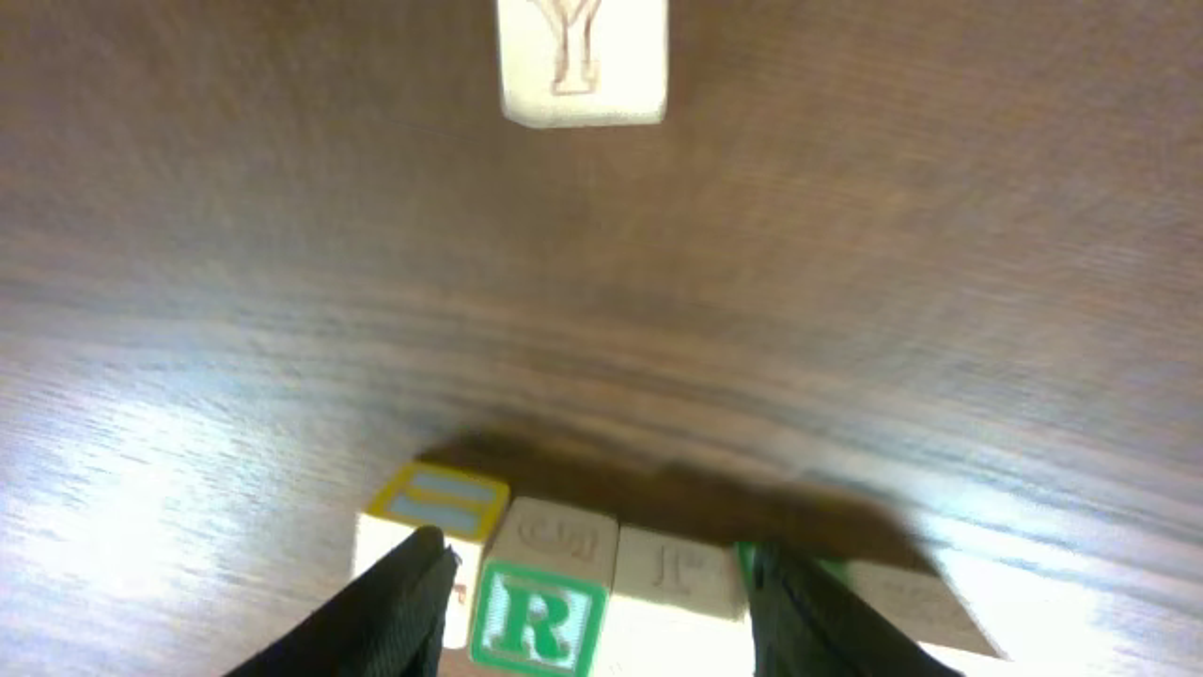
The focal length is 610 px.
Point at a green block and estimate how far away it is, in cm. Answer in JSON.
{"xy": [540, 610], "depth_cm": 14.1}
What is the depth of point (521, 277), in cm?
15.4
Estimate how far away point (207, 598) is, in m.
0.188
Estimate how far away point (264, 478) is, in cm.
17.6
